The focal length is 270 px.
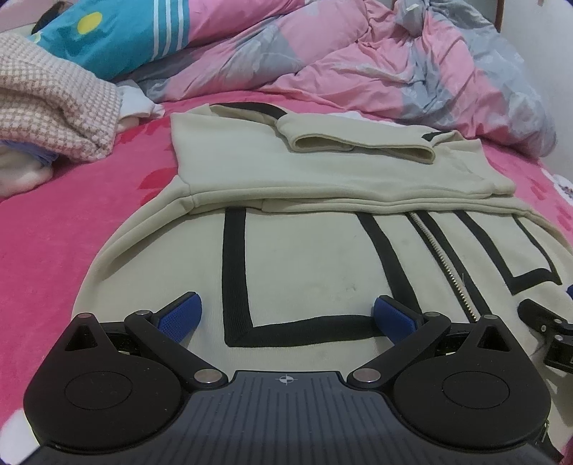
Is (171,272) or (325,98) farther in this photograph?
(325,98)

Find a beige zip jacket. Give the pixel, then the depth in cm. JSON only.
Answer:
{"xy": [304, 265], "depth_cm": 16.3}

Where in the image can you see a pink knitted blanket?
(47, 104)

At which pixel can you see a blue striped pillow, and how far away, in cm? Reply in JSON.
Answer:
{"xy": [118, 36], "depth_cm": 31.8}

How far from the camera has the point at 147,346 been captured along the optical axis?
0.225ft

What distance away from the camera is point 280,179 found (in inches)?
8.05

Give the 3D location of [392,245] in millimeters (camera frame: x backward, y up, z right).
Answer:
(-181, -7, 75)

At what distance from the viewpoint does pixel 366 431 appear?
0.137 feet

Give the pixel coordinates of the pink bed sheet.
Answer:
[54, 250]

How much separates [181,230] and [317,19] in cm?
59.6

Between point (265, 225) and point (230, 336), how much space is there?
0.091 meters

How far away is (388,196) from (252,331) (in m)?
0.162

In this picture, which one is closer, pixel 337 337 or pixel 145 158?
pixel 337 337

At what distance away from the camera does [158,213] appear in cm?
16.9

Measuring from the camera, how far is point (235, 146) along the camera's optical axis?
0.264 meters

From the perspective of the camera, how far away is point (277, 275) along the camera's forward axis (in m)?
0.157

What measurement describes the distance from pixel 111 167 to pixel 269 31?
1.401 feet

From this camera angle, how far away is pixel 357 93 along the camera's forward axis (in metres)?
0.432

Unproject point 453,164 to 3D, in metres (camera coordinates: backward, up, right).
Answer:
(-0.295, 0.094, 0.220)

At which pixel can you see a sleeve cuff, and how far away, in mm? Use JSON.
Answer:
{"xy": [362, 142], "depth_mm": 289}

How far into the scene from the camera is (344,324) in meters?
0.126
